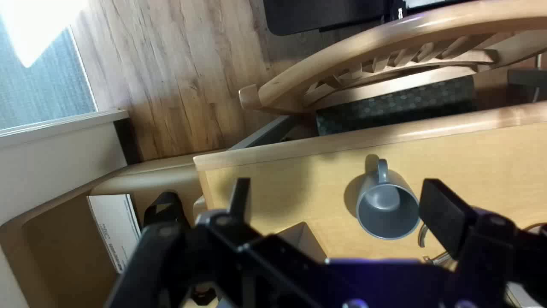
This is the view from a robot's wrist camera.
What distance separates the stand seen at (422, 236) from the camera? Reply in plain English.

The picture puts the stand seen at (422, 236) at a depth of 0.548 m.

What distance separates the point at (252, 60) from the camera? Reply in plain English.

The picture puts the point at (252, 60) at a depth of 1.324 m.

What distance separates the point at (466, 209) from the camera? Reply in plain English.

The picture puts the point at (466, 209) at a depth of 0.127 m.

What distance separates the point at (433, 139) from the camera? Reply in plain English.

The picture puts the point at (433, 139) at a depth of 0.500 m.

What distance separates the point at (422, 139) from the camera? Reply in plain English.

The picture puts the point at (422, 139) at a depth of 0.504 m.

